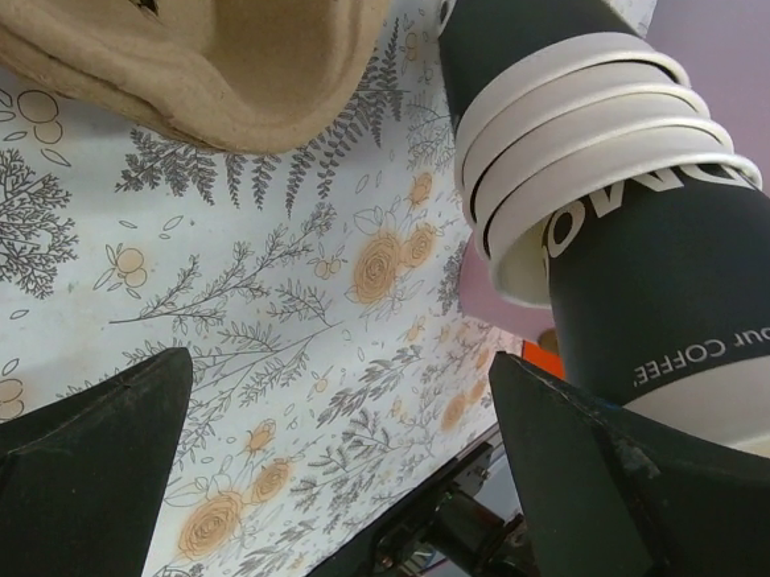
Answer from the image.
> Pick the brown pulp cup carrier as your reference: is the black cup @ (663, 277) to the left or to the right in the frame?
Right.
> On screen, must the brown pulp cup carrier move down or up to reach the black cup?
Down.
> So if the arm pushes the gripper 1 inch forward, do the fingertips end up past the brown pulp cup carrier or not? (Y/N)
N.
